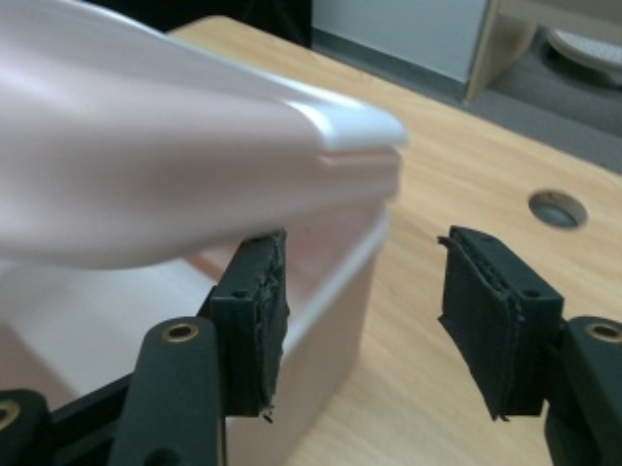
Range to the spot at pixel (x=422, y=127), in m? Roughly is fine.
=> 0.44 metres.
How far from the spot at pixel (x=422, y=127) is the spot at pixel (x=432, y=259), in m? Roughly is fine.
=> 0.18 metres.
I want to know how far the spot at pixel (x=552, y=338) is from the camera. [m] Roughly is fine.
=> 0.07 metres.
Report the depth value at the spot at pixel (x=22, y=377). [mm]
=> 262 millimetres.
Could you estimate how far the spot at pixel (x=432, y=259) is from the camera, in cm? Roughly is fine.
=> 32 centimetres.
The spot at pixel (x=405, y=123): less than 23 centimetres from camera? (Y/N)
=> N.
